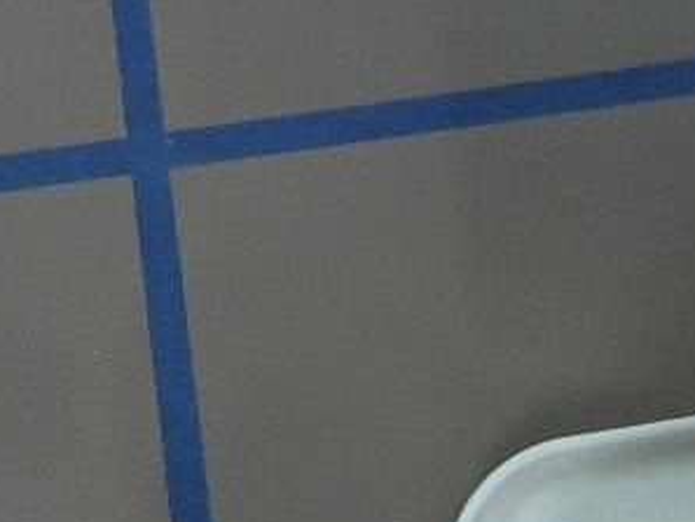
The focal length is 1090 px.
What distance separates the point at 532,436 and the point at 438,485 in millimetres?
26

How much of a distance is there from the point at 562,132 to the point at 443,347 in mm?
64

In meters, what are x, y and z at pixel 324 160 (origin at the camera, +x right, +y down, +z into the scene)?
(-0.006, -0.026, 0.281)

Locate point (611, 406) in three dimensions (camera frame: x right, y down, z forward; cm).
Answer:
(6.6, 3.6, 27.9)

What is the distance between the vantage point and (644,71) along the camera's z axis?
0.942 ft

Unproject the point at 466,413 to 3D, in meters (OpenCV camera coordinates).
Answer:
(0.030, 0.038, 0.277)

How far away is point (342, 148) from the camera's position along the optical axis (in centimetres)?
28.2

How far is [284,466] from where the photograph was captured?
27.4cm

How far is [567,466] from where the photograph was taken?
0.27 m

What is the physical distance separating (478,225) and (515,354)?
0.03 metres

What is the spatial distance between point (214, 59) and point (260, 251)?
0.171 feet

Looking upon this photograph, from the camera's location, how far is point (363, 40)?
0.28m

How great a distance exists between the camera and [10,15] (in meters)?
0.28

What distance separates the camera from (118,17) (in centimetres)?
28.2

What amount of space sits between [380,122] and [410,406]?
73 millimetres

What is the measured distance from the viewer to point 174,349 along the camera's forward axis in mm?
276

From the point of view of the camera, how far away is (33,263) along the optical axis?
0.28 m
